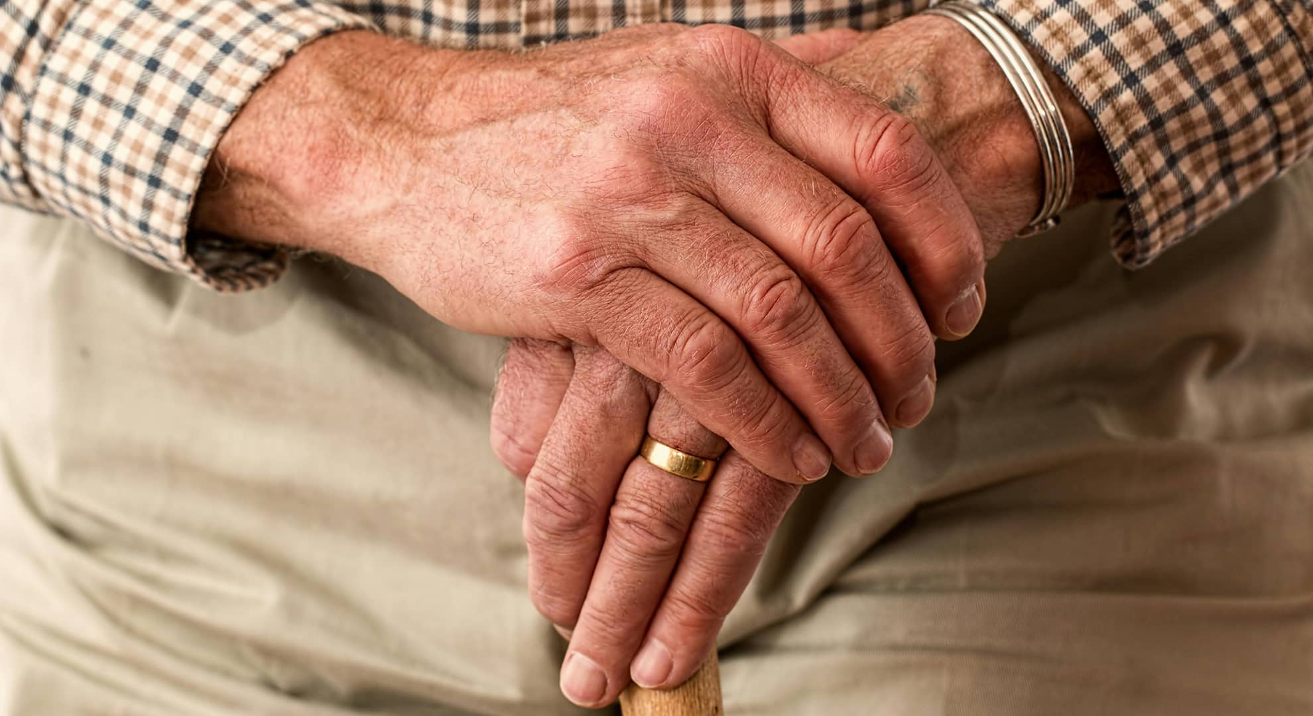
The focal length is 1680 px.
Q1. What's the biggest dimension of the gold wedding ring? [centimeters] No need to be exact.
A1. 2

